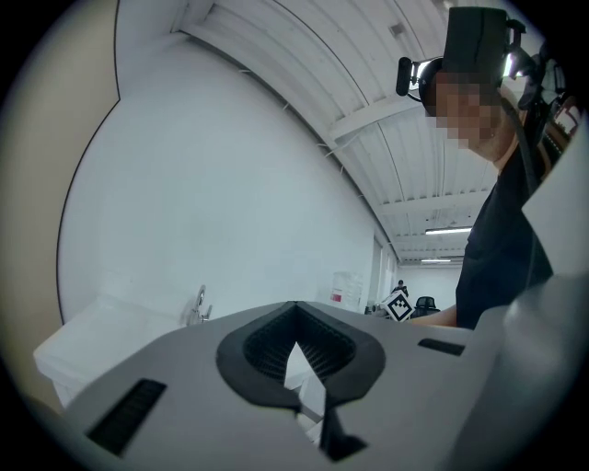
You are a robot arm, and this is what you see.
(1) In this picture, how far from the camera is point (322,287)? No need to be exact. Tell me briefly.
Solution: That's 1.4 metres.
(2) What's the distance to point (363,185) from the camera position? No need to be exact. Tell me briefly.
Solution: About 2.1 metres from the camera.
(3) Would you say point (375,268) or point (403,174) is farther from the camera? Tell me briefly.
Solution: Point (375,268) is the more distant one.
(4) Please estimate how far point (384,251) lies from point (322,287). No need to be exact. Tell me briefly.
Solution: Straight line: 3.6 metres.
